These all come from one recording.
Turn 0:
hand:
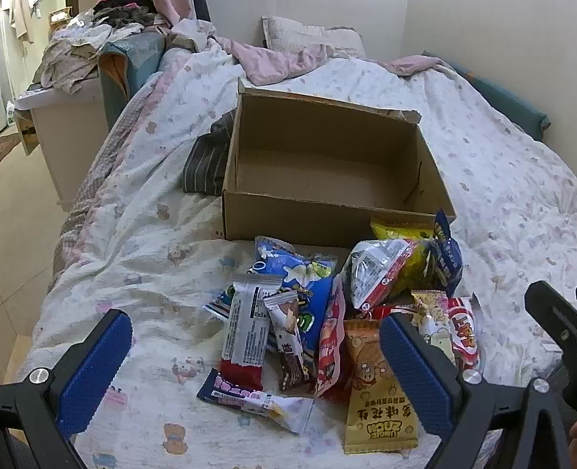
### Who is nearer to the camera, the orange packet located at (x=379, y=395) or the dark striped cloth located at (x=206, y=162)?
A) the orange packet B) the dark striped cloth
A)

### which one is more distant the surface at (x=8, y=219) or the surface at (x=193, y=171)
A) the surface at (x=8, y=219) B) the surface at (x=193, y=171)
A)

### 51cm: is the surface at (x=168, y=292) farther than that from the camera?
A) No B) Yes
A)

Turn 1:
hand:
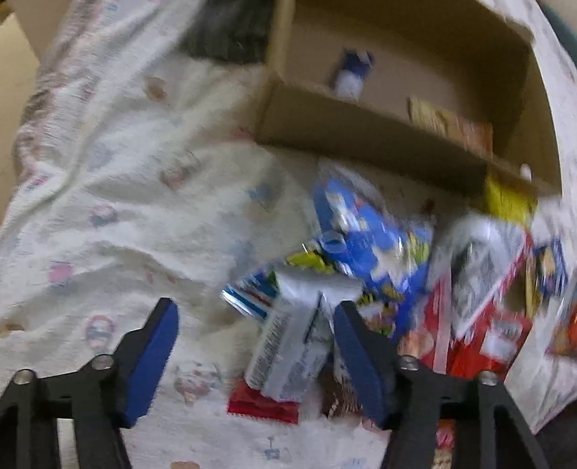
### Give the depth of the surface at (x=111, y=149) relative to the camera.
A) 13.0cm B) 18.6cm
B)

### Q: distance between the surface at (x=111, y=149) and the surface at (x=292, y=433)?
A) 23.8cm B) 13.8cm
A)

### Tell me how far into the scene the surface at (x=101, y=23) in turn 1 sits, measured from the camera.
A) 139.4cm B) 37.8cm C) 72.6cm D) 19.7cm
D)

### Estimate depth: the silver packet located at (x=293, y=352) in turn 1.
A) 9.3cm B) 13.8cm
B)

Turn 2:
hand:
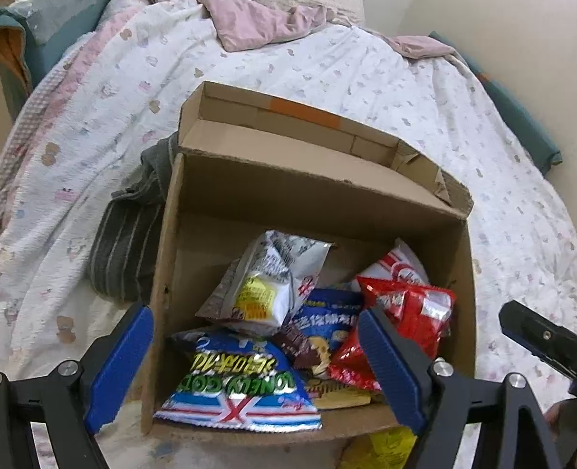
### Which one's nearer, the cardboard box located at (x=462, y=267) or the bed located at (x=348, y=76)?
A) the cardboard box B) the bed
A)

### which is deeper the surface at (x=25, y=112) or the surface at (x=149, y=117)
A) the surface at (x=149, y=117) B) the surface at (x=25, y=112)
A)

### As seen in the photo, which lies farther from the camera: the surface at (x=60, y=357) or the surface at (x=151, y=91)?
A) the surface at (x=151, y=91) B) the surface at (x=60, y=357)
A)

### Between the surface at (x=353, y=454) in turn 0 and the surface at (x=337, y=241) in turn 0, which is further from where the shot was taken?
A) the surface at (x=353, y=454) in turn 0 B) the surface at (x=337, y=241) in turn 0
B)

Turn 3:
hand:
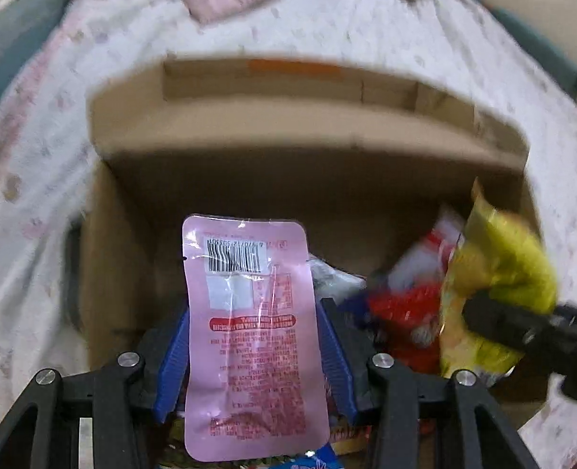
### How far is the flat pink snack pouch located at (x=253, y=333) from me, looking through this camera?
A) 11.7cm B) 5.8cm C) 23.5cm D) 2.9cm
A)

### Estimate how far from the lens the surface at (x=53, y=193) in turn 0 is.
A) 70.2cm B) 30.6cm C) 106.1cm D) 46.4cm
C)

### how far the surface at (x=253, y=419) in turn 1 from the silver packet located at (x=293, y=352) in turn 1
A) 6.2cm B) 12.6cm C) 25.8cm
A)

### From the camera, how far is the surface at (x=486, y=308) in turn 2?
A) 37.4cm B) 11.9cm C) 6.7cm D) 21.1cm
A)

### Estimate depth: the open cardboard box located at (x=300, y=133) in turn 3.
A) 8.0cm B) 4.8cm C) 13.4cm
C)

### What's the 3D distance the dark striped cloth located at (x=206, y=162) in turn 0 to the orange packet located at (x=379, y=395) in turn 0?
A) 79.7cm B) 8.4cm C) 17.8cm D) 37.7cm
D)

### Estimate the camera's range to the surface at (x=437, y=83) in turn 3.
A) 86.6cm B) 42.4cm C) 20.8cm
B)

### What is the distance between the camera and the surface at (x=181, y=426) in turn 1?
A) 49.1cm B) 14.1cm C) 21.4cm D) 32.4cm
B)

